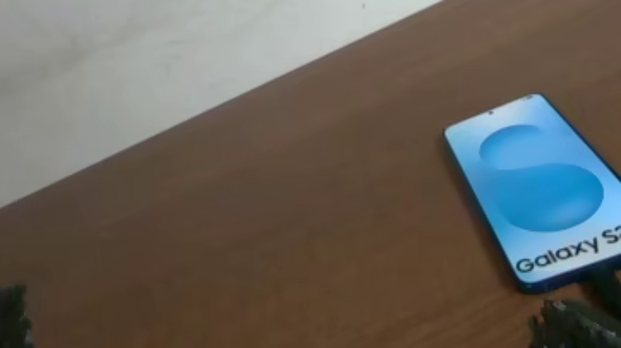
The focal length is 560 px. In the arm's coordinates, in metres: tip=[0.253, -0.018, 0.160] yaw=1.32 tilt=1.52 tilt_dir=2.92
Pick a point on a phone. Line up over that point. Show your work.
Phone: pixel (572, 220)
Where the gripper would land: below the image
Offset right in the image ≈ 0.090 m
Offset up in the image ≈ 0.170 m
Image right, in the arm's axes = (cos(yaw), sin(yaw)) = (cos(1.32), sin(1.32)) = (0.248, 0.969)
Image up, in the arm's axes = (-sin(yaw), cos(yaw)) = (-0.969, 0.248)
Move = offset right × image right + offset up × image up = 0.090 × (0.248, 0.969) + 0.170 × (-0.969, 0.248) = (-0.142, 0.129) m
New position = tip + move = (0.253, -0.018) + (-0.142, 0.129) = (0.111, 0.111) m
Distance to move = √((-0.142)² + 0.129²) = 0.192 m
Lined up to begin with (within 0.02 m)? 0.192 ≥ 0.02, so no
